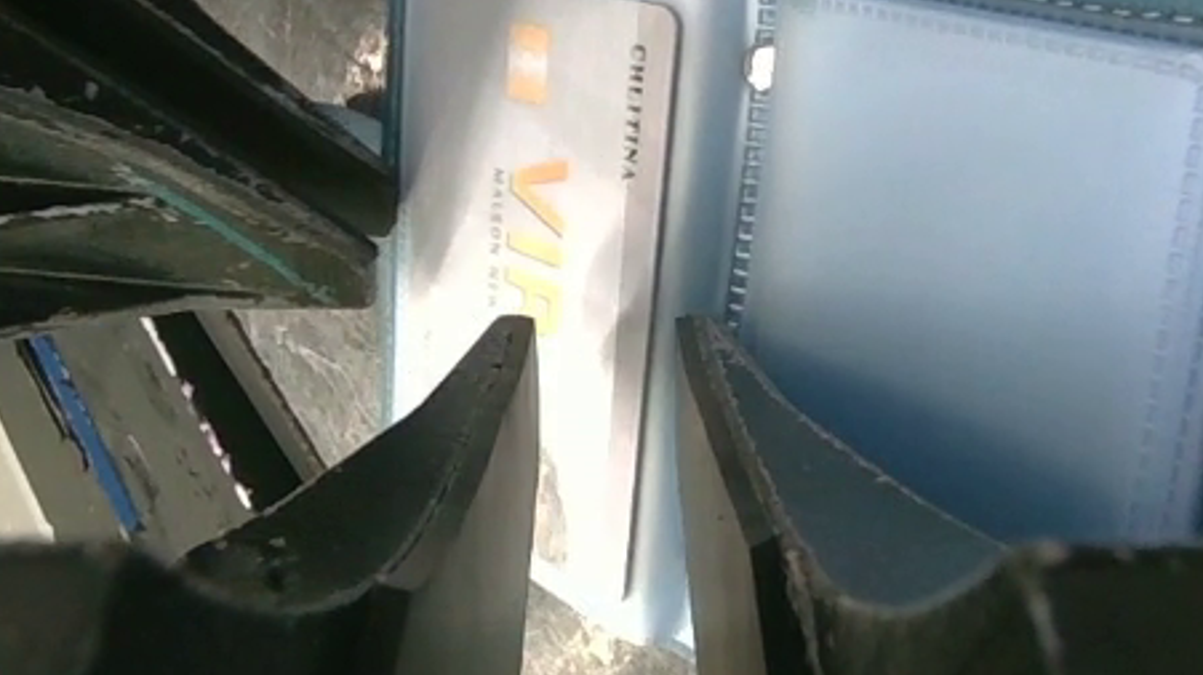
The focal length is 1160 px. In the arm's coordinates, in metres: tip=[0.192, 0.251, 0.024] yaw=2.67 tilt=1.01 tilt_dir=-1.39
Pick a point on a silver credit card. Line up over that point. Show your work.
Silver credit card: at (540, 65)
Going straight down, the gripper lands at: (637, 328)
Gap right in the image ≈ -0.018 m
Gap up in the image ≈ 0.035 m
Image right, in the arm's axes = (cos(yaw), sin(yaw)) = (cos(2.67), sin(2.67)) = (-0.891, 0.454)
Image up, in the arm's axes = (-sin(yaw), cos(yaw)) = (-0.454, -0.891)
Move = gap right × image right + gap up × image up = -0.018 × (-0.891, 0.454) + 0.035 × (-0.454, -0.891) = (0.000, -0.039) m
Goal = tip + move = (0.192, 0.251) + (0.000, -0.039) = (0.192, 0.212) m
Length of the move = √(0.000² + (-0.039)²) = 0.039 m
Already lined up (within 0.02 m)? 0.039 ≥ 0.02, so no
